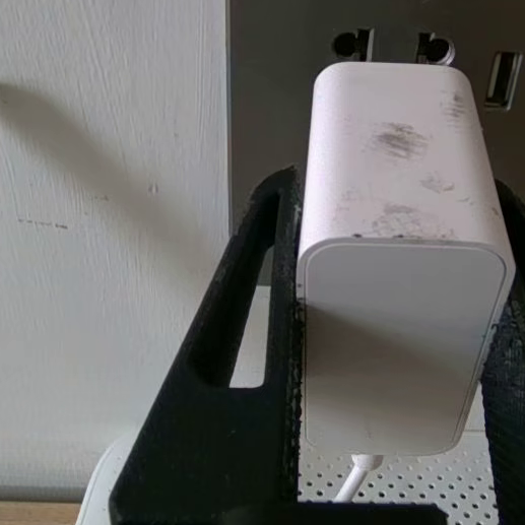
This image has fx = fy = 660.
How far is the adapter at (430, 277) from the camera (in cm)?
9.4
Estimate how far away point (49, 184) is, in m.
0.17
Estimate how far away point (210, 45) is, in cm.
14.9
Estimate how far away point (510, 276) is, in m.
0.10
